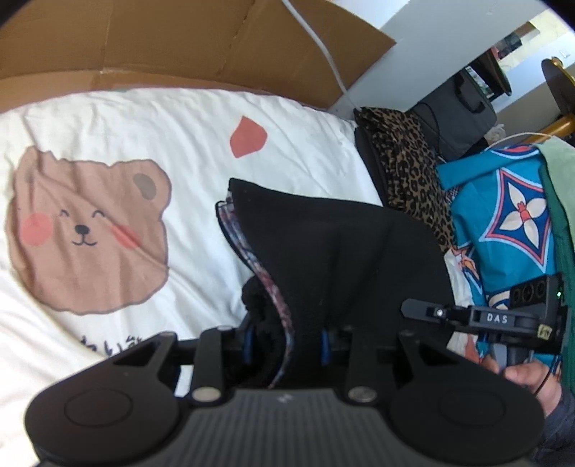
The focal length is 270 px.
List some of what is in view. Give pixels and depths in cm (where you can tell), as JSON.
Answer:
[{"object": "black knit garment", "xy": [341, 259]}, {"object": "bear-print bed sheet", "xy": [144, 144], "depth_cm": 27.0}]

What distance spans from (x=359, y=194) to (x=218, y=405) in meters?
0.42

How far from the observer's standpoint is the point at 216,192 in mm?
301

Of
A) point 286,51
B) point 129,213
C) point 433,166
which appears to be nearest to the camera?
point 129,213

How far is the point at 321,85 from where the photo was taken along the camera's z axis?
0.42 m

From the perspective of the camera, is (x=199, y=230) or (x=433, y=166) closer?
(x=199, y=230)

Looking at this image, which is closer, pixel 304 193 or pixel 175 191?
pixel 175 191

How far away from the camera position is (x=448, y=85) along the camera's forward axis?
0.58 metres

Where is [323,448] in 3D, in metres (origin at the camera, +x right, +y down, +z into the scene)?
(0.008, 0.039, 0.042)

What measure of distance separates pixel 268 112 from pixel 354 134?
0.18 meters

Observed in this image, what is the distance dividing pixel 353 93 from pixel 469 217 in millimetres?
379

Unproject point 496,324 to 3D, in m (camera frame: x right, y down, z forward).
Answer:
(0.185, 0.063, 0.170)

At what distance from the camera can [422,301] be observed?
226mm

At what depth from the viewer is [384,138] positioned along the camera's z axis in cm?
40.4

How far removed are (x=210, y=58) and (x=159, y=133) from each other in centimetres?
17.3

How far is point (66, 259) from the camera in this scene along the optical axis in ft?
0.63

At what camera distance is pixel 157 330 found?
0.726 feet

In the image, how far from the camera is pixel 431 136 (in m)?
0.74
